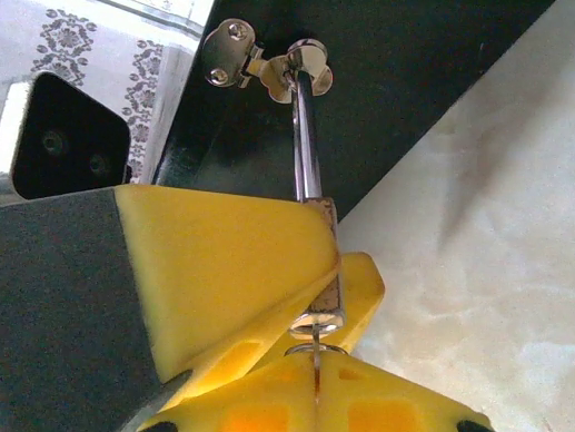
- A person stands in front of the camera, facing it. Which of their hands, left or right, is farther from the box @ x=423, y=38? Return JSON.
- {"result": "right"}
- If x were measured leftward from the right edge, which of the box @ x=423, y=38 and the image centre would have the higher x, the object or the centre? Return JSON.
- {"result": "the centre"}
